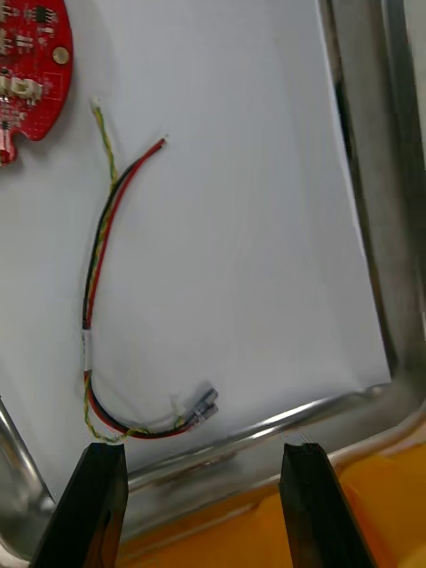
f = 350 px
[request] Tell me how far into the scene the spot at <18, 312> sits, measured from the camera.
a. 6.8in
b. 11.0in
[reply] a.
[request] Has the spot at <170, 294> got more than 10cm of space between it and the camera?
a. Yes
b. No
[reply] a.
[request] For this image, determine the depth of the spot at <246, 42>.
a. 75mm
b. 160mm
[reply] b.
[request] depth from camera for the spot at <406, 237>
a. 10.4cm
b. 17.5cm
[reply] b.
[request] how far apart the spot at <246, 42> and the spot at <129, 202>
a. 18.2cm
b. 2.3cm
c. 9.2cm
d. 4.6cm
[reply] c.
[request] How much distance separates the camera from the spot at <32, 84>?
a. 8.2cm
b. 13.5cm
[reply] b.
